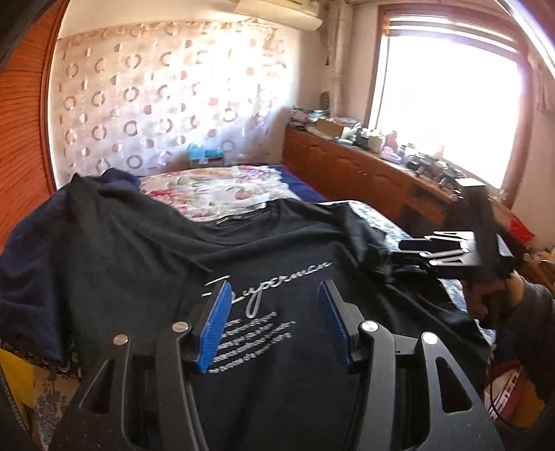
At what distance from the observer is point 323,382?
0.518 ft

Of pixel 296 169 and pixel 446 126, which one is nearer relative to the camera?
pixel 446 126

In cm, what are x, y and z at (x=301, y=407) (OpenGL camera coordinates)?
(2.2, -15.2, -13.6)

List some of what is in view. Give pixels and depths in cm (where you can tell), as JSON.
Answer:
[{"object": "dark blue garment", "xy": [20, 260]}, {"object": "wooden cabinet", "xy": [364, 173], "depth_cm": 141.0}, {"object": "black T-shirt", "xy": [138, 250], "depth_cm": 19.1}]

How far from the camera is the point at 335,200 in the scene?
68.10 inches

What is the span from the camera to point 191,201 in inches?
38.68

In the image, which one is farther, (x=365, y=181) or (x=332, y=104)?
(x=332, y=104)

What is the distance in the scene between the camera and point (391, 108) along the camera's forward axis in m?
1.50

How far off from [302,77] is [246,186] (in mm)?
1621

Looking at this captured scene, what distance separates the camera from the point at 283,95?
1.89m

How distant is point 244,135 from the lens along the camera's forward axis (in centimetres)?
193.7

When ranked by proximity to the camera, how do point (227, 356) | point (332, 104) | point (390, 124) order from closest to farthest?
point (227, 356), point (390, 124), point (332, 104)

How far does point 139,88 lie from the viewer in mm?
1214

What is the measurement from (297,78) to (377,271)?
228.7 cm

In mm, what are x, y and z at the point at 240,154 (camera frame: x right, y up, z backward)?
(-357, 763, -2032)

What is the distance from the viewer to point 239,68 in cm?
152.2

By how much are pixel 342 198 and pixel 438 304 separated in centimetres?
149.1

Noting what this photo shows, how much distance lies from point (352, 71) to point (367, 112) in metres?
0.49
